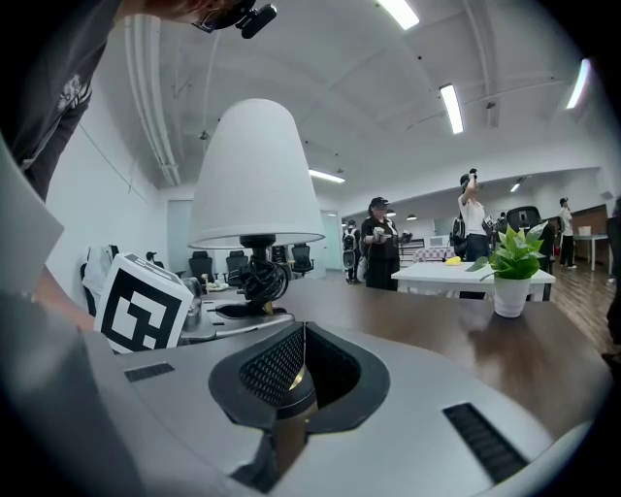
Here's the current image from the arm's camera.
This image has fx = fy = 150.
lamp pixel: <257, 175>
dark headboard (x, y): Not found
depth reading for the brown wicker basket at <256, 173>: No brown wicker basket in this image
